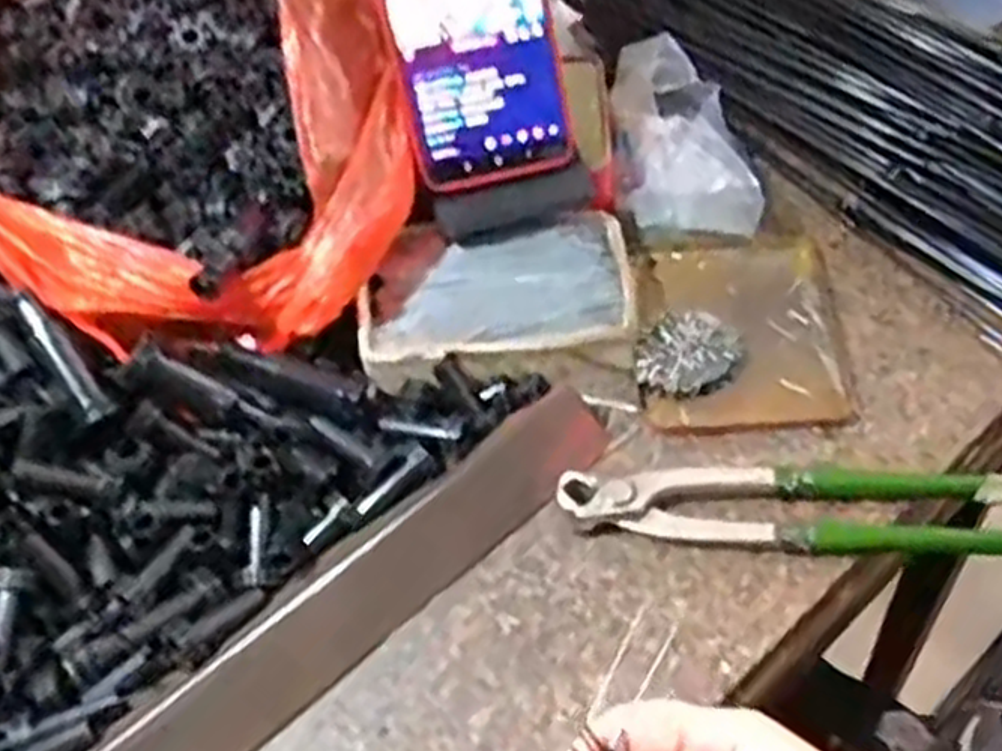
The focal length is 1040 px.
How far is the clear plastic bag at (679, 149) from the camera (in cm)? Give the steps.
Edge pixels: (667, 35), (667, 237)
True size ≈ 11.1 cm
Size in pixels = 237 − 35 = 202 px
Distance = focal length × true size / size in pixels = 1040 × 11.1 / 202 = 57.1 cm
